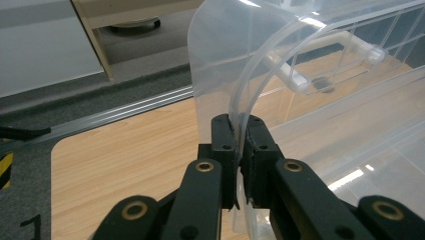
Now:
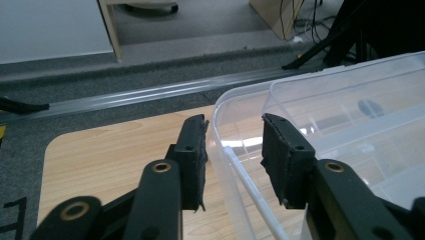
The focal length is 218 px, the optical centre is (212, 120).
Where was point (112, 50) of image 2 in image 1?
[103, 70]
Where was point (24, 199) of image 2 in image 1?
[38, 216]
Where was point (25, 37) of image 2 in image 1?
[21, 69]
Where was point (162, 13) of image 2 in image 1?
[146, 29]
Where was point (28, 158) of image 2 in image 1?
[37, 179]
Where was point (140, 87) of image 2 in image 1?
[133, 100]
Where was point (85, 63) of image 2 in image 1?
[80, 85]
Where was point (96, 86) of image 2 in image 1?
[92, 105]
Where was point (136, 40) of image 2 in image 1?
[125, 58]
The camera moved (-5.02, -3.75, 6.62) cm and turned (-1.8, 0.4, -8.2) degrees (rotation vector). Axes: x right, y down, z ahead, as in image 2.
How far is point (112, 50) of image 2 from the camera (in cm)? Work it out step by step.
Same point in image 1: (103, 70)
Lens distortion: small
Without the rotation = (103, 70) rotated by (1.8, -0.4, 8.2) degrees = (109, 47)
Parallax in x = 109 - 112 = -3 px, too small to triangulate
Depth ≈ 122.1 cm
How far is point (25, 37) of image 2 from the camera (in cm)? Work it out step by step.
Same point in image 1: (21, 69)
Lens distortion: small
Without the rotation = (21, 69) rotated by (1.8, -0.4, 8.2) degrees = (26, 34)
Parallax in y = 34 - 37 = -3 px, too small to triangulate
Depth ≈ 101.7 cm
